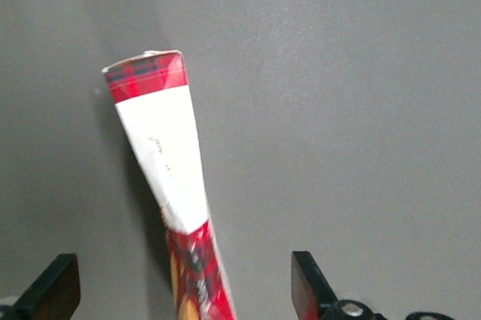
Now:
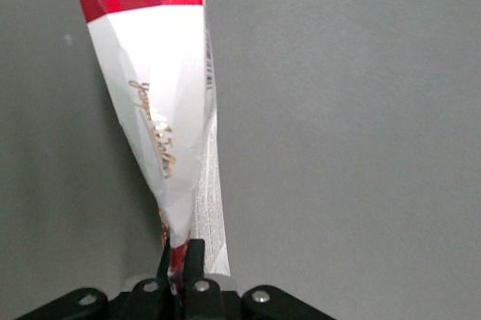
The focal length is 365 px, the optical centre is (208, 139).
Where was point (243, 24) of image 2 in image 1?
[249, 66]
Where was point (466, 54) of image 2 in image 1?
[432, 74]
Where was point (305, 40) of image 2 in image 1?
[302, 75]
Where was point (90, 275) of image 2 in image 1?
[131, 304]
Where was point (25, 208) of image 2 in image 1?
[66, 248]
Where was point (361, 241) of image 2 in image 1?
[368, 241]
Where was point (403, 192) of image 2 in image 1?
[397, 193]
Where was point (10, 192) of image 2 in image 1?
[51, 235]
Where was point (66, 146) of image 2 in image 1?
[101, 187]
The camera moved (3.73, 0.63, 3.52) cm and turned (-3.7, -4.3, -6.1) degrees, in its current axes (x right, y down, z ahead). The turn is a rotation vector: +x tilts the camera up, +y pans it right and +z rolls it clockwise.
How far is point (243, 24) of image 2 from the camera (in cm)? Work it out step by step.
Match in image 1: (249, 66)
Lens distortion: small
With the camera's turn undone = (249, 66) rotated by (3.7, 4.3, 6.1) degrees = (287, 47)
Shift in x = 287 - 243 = 44 px
Pixels from centre = 287 - 208 = 79 px
Depth = (focal length × move right - pixels from centre × move ahead) / shift = (365 × 3.73 - 79 × 3.52) / 44 = (1361.45 - 278.08) / 44 = 1083.37 / 44 = 24.6 cm
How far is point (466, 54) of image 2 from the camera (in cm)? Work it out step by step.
Match in image 1: (432, 74)
Lens distortion: small
With the camera's turn undone = (432, 74) rotated by (3.7, 4.3, 6.1) degrees = (482, 73)
Shift in y = 73 - 54 = 19 px
Pixels from centre = 73 - 139 = -66 px
Depth = (focal length × move down - pixels from centre × move ahead) / shift = (365 × 0.63 - (-66) × 3.52) / 19 = (229.95 - (-232.32)) / 19 = 462.27 / 19 = 24.3 cm
